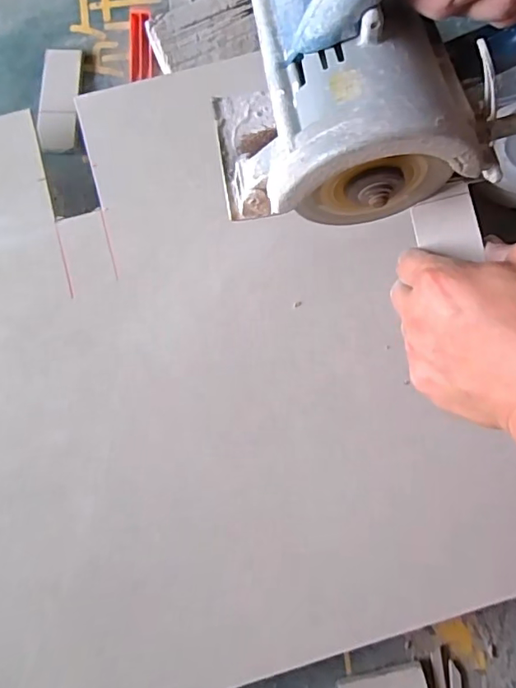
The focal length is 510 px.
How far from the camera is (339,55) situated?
0.25 meters

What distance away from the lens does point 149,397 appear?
0.42m

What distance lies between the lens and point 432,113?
9.35 inches

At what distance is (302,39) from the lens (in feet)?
0.83

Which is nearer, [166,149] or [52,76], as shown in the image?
[166,149]

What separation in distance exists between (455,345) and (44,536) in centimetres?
33.7

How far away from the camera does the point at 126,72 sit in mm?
507

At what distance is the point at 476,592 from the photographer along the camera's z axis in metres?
0.40

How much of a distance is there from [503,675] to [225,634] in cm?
24.3

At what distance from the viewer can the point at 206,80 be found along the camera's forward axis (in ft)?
1.45

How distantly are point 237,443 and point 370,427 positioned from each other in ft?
0.35

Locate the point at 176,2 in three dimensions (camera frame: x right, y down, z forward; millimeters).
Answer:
(-87, -367, 511)

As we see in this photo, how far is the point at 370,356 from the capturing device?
421mm

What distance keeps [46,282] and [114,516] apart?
7.74 inches

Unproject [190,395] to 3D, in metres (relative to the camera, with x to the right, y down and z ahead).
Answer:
(-0.053, 0.039, 0.421)

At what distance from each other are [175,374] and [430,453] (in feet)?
0.69

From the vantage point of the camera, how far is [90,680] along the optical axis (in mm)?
403

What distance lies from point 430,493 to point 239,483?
0.15m

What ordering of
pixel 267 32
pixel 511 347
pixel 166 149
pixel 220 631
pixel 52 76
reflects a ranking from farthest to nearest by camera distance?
pixel 52 76, pixel 166 149, pixel 220 631, pixel 267 32, pixel 511 347

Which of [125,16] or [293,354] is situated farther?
[125,16]

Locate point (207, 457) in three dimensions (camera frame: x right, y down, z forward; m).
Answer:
(-0.038, 0.086, 0.414)

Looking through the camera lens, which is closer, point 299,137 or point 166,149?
point 299,137

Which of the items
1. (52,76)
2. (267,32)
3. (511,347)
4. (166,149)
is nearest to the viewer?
(511,347)
